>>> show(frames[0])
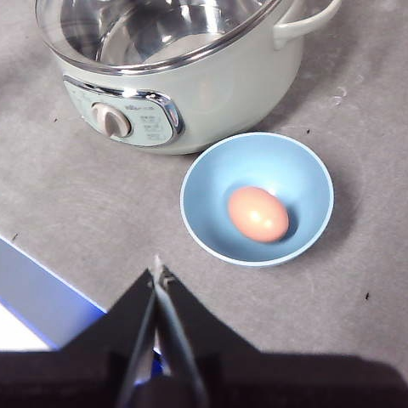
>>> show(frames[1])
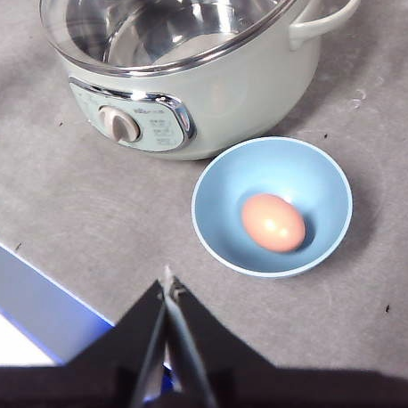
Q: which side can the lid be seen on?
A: left
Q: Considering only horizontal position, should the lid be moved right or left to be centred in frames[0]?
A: right
